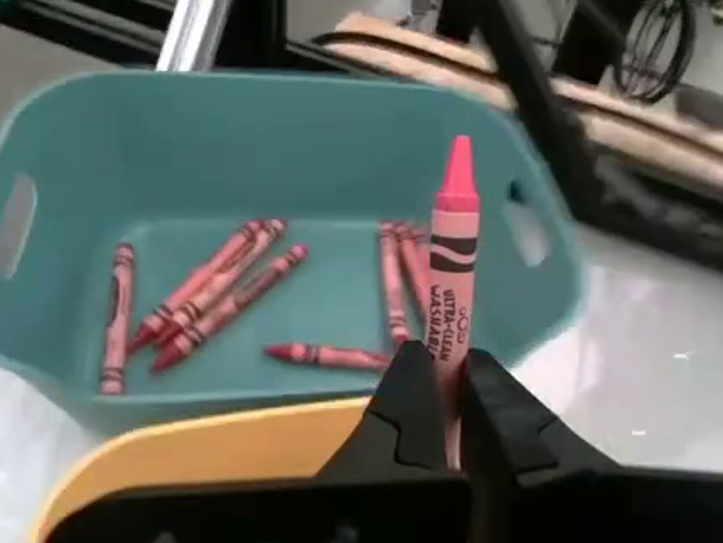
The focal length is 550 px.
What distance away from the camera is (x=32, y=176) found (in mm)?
207

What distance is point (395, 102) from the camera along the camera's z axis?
0.26 m

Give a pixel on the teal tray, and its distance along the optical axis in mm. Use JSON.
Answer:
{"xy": [71, 164], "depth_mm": 228}

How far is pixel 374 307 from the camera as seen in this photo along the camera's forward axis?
26.5 cm

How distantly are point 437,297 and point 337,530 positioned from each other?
0.222 feet

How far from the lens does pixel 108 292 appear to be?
0.816 feet

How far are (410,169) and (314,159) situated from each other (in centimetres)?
5.0

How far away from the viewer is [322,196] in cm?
28.6

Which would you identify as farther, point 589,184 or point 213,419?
point 589,184

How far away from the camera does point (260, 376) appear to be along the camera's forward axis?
23.4 cm

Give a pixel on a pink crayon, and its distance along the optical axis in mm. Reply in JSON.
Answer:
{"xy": [452, 255], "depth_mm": 98}

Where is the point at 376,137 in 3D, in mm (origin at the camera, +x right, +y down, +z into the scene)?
(8, -65, 267)

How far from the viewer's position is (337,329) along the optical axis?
0.837ft

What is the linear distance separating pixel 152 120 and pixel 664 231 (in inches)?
11.19

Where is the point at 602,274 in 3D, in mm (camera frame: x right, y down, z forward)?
(142, 1, 313)

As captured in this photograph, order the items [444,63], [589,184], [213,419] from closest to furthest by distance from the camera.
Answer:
[213,419] → [589,184] → [444,63]

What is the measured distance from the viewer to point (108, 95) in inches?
9.11

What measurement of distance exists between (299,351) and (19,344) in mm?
102

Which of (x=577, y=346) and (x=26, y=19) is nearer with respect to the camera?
(x=577, y=346)
